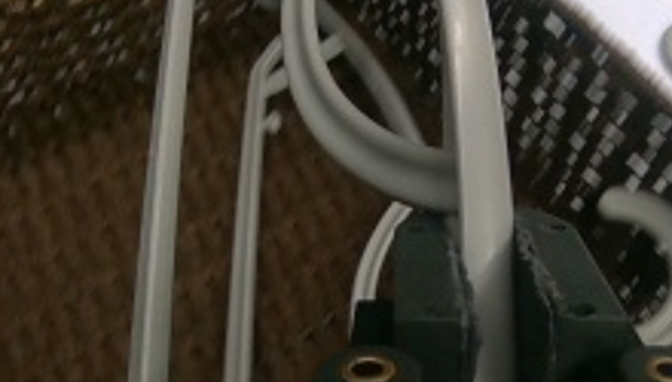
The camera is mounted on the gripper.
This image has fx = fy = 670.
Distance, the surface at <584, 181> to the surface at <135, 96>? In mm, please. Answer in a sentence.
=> A string stretched from the surface at <584, 181> to the surface at <135, 96> would measure 235 millimetres.
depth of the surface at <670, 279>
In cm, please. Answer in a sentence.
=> The surface at <670, 279> lies at roughly 22.7 centimetres from the camera.
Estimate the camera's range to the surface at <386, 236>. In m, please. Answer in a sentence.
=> The surface at <386, 236> sits 0.311 metres from the camera.
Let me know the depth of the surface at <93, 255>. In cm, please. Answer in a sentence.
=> The camera sees the surface at <93, 255> at a depth of 32.3 centimetres.
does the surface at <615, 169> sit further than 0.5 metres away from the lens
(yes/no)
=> No.
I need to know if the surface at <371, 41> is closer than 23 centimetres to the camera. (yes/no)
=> No.
